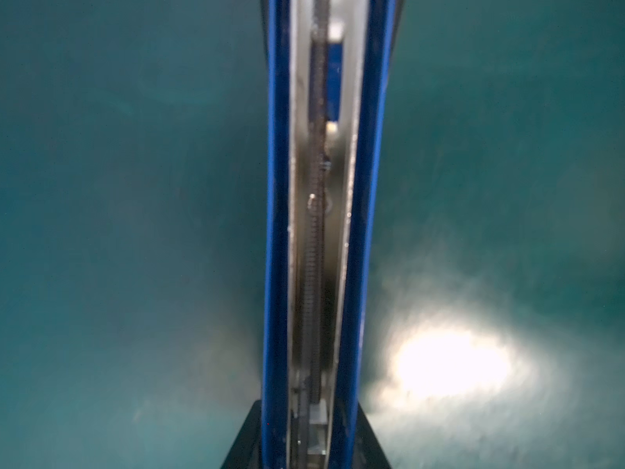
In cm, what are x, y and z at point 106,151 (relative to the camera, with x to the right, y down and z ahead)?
(-6.7, -2.5, 8.4)

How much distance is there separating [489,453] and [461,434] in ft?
0.043

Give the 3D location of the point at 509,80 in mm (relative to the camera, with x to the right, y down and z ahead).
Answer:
(52, -38, 74)

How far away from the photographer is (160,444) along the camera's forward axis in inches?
4.07

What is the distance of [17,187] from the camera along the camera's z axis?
3.43 inches

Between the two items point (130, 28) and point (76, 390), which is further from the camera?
point (76, 390)

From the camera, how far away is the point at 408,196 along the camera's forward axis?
0.266ft

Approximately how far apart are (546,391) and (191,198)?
13.3 cm

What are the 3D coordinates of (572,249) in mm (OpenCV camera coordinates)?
(77, 4, 81)

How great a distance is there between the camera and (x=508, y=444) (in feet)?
0.308

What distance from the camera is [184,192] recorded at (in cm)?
8.4

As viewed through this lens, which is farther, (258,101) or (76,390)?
(76,390)

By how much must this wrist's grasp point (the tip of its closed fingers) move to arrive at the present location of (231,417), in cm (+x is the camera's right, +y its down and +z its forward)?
(-2.8, 1.1, 0.8)

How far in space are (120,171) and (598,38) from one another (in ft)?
0.452

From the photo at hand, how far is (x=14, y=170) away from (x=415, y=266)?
5.40 inches

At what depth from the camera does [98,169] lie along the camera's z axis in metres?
0.085

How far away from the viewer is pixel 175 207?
0.280 ft

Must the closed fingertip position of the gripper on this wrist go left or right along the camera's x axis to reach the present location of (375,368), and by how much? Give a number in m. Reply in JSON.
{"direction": "right", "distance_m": 0.027}

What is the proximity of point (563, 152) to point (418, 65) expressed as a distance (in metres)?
0.046

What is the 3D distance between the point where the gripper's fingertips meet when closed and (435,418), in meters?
0.050

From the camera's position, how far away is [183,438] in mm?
102

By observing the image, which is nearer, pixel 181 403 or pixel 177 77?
pixel 177 77

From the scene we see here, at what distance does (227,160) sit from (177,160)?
0.65 inches

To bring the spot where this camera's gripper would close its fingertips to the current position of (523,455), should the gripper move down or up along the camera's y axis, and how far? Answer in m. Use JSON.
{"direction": "down", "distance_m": 0.019}

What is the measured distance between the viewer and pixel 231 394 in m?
0.097
